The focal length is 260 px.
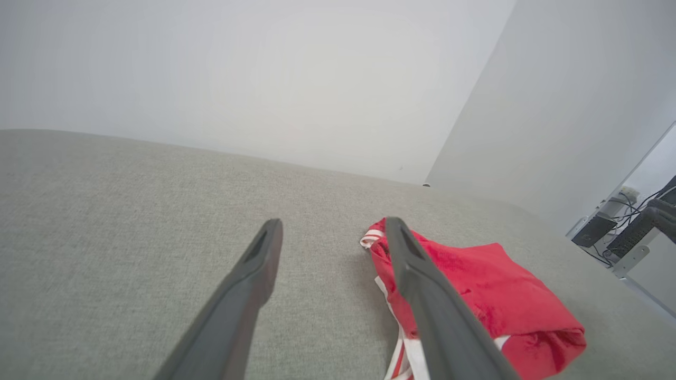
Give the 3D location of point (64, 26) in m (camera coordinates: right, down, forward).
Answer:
(-0.507, -0.293, 0.450)

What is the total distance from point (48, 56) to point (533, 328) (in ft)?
2.817

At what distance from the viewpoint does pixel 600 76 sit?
2.452ft

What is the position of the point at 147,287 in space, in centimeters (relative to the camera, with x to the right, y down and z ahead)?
(-14.4, 8.0, 19.5)

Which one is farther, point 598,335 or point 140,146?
point 140,146

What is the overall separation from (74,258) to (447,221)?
1.422ft

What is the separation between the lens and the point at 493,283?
0.243 metres

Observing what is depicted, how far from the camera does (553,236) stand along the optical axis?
1.656 feet

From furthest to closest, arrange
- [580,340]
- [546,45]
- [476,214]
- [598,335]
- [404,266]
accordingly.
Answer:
[546,45]
[476,214]
[598,335]
[580,340]
[404,266]

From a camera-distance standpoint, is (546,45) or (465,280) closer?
(465,280)

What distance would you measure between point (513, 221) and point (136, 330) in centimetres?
58.4

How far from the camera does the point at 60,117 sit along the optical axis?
0.526 metres

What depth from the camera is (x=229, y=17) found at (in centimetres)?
49.7

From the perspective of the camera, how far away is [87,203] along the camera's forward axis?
248 millimetres

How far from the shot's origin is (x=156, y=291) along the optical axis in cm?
19.4

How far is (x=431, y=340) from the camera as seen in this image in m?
0.063

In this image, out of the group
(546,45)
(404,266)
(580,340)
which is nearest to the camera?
(404,266)

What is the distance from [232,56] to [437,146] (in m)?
0.573

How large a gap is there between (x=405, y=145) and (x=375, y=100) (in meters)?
0.161

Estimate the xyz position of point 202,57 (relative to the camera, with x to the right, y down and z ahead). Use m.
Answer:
(-0.274, -0.256, 0.526)

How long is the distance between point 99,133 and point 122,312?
568 mm

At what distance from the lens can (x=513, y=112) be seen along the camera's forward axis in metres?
0.756
